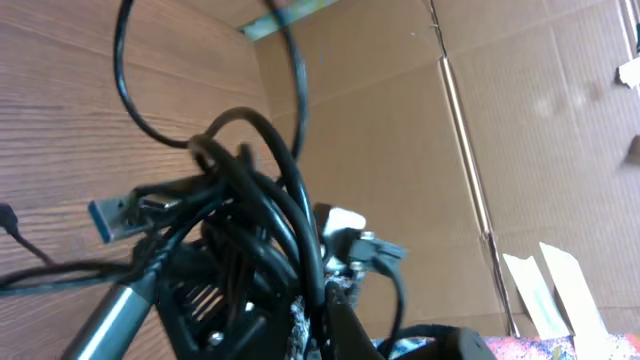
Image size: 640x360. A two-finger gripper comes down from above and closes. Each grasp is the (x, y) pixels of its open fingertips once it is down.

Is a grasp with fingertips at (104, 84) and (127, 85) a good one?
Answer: Yes

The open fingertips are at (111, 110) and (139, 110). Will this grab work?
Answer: Yes

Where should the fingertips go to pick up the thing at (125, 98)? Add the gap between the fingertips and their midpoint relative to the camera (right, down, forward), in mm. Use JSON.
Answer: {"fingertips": [[102, 80], [127, 82]], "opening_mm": 38, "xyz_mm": [-297, -143, 465]}

